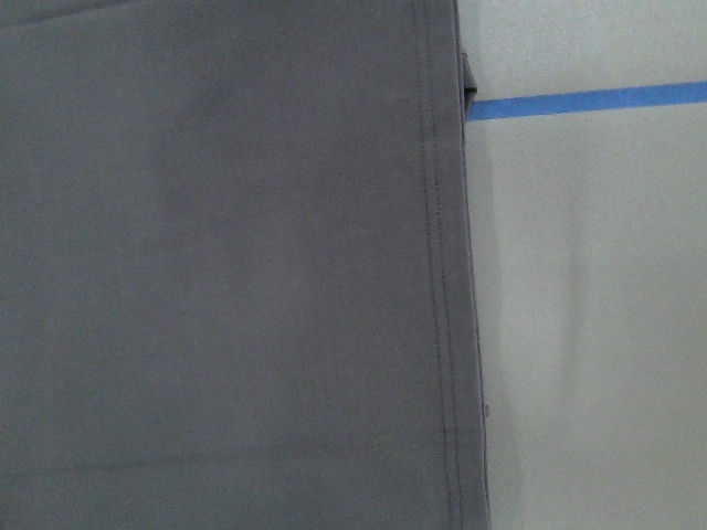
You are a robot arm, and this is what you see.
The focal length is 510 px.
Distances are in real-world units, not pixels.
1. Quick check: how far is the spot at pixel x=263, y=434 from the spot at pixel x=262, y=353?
~1.8 inches
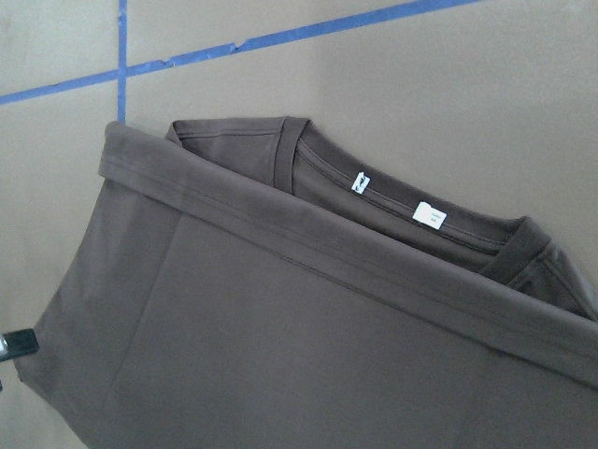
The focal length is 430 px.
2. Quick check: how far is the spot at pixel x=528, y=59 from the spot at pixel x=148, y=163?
~12.2 inches
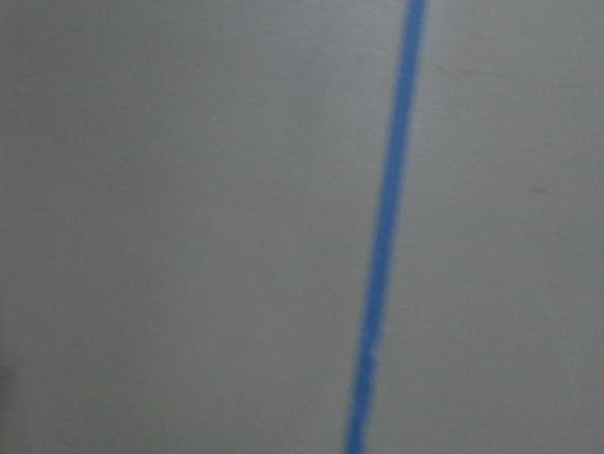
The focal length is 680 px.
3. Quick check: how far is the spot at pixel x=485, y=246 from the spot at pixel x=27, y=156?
~9.0 inches
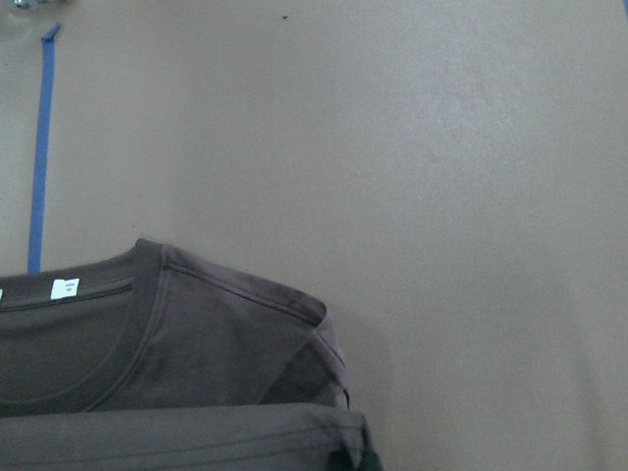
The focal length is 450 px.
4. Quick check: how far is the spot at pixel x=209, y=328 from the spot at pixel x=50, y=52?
~9.9 inches
